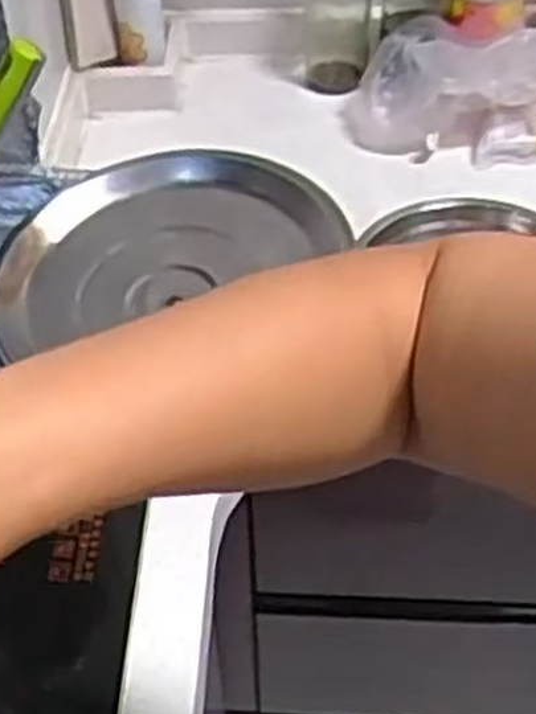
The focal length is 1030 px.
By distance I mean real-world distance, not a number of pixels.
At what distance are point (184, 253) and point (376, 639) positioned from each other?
602mm

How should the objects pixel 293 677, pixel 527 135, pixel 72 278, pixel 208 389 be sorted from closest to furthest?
pixel 208 389
pixel 72 278
pixel 527 135
pixel 293 677

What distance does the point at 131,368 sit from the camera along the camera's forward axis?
1.241 feet

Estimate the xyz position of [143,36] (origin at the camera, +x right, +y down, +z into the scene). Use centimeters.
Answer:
(-17.4, -43.4, 150.8)

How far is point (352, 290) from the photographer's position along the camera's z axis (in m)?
0.443

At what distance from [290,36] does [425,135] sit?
33.8 centimetres

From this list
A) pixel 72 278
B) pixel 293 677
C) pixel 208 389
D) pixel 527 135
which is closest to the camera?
pixel 208 389

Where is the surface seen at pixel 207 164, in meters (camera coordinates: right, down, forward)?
(-0.071, -0.215, 1.233)

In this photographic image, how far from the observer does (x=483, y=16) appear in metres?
1.343

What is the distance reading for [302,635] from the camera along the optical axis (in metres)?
1.410

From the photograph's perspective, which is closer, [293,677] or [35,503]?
[35,503]

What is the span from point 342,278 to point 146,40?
1159mm

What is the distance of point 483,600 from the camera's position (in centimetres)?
133.0

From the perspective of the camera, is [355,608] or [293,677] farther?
[293,677]

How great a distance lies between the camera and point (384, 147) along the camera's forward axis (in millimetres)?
1381

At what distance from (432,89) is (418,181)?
0.364ft

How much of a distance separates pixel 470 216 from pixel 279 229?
203 millimetres

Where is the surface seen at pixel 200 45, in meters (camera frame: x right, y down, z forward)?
(-0.102, -0.451, 1.615)

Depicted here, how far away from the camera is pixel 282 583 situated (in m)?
1.357

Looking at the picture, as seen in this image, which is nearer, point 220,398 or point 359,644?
point 220,398

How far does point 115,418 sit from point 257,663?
1187mm

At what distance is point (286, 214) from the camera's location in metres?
1.153

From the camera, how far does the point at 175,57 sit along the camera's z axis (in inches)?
64.57
